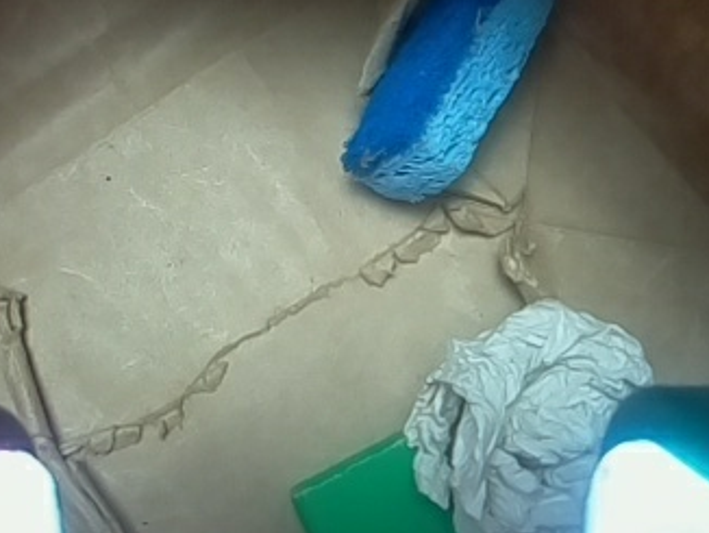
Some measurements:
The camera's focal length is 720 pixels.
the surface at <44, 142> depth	16.9 cm
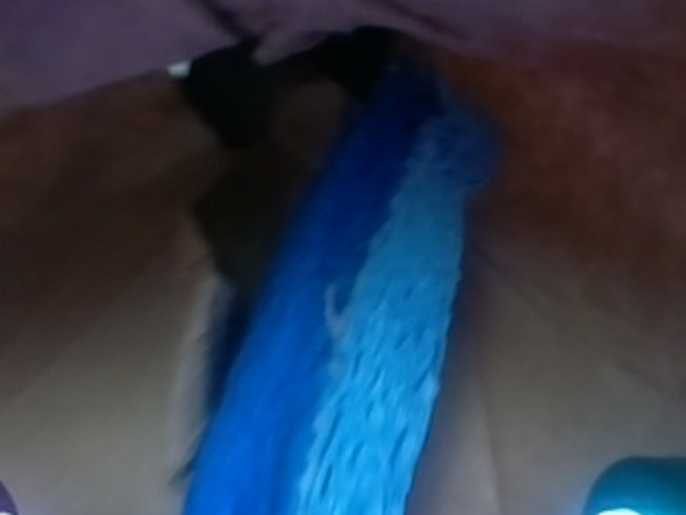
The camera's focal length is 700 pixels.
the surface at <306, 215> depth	8.8 cm
